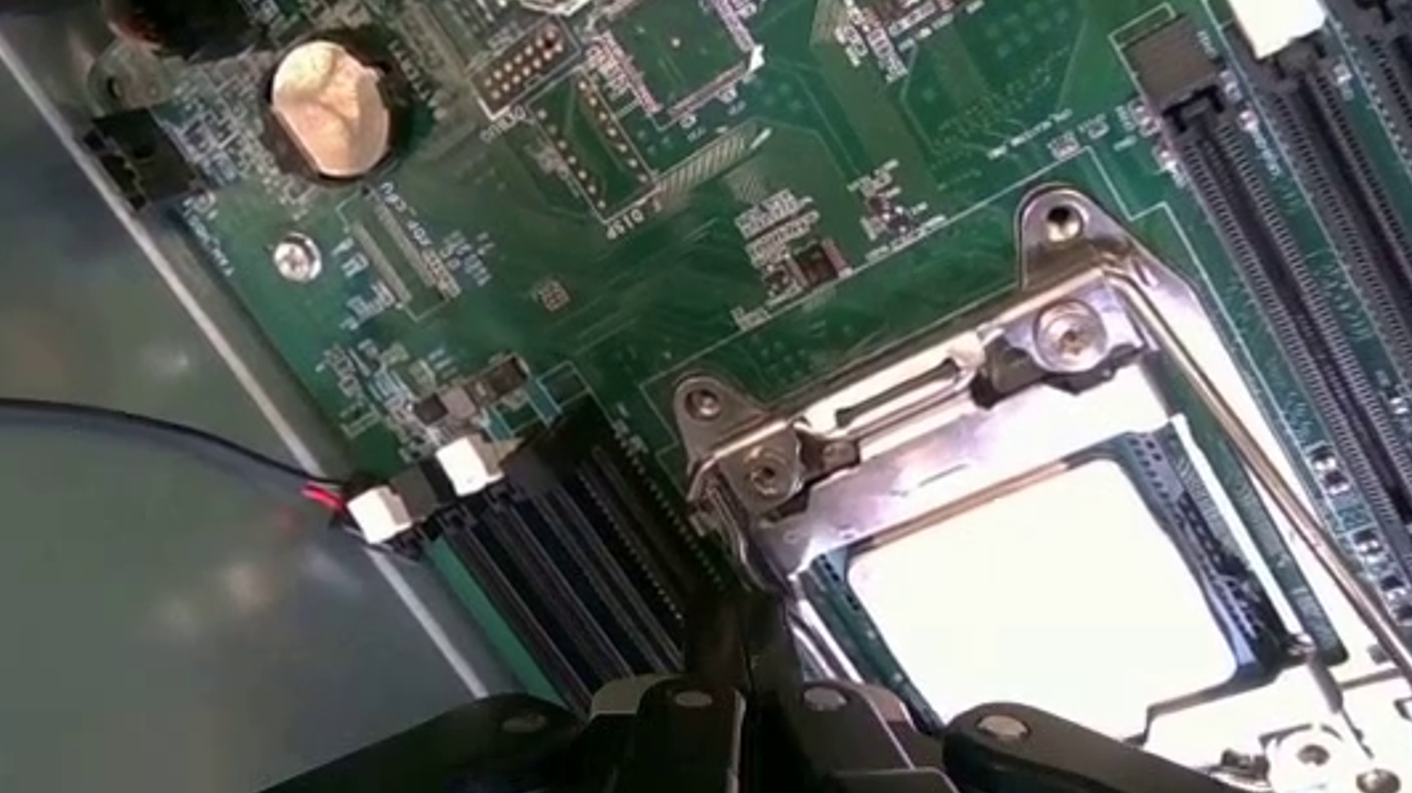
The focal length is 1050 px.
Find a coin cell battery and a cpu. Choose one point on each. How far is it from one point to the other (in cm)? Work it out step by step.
Coin cell battery: pixel (330, 102), depth ≈ 15.2 cm
Cpu: pixel (1031, 608), depth ≈ 14.6 cm
Gap in the image plane ≈ 12.4 cm
Depth gap = 15.2 - 14.6 = 0.6 cm
Straight-line distance = sqrt(gap in the image plane^2 + depth gap^2) = sqrt(12.4^2 + 0.6^2) = 12.4 cm
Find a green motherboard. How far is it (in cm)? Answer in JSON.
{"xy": [683, 38], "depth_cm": 13.9}
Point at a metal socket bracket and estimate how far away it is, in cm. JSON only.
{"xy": [1057, 340], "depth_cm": 13.3}
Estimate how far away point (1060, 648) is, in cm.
14.7
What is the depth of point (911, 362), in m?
0.141
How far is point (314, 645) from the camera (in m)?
0.164
